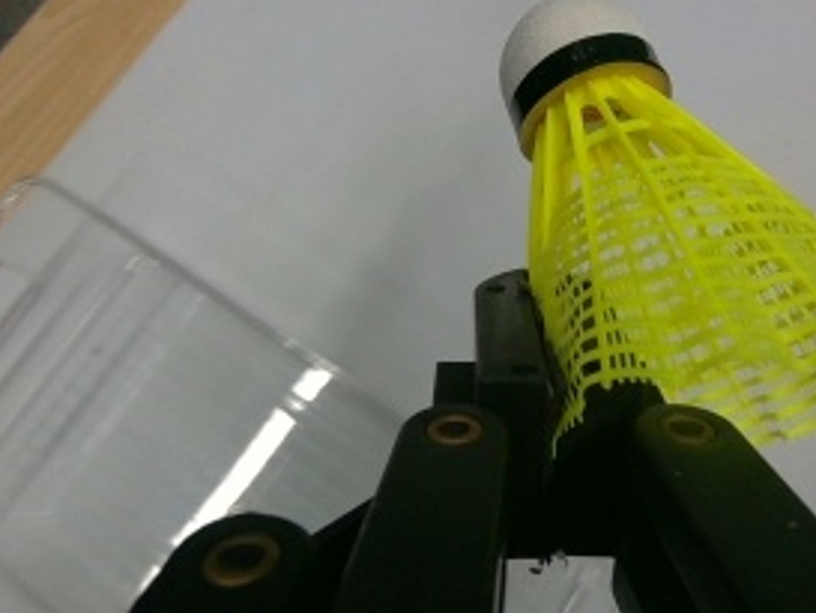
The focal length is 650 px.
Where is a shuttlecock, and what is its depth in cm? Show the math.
Position in the image: (706, 297)
Opposite edges: (565, 378), (761, 173)
Size in pixels = √((761 - 565)² + (378 - 173)²) = 284 px
True size ≈ 4.0 cm
Distance = focal length · true size / size in pixels = 650 · 4.0 / 284 = 9.2 cm
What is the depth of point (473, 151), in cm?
30.8
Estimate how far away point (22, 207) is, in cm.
31.9
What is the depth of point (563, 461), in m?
0.08
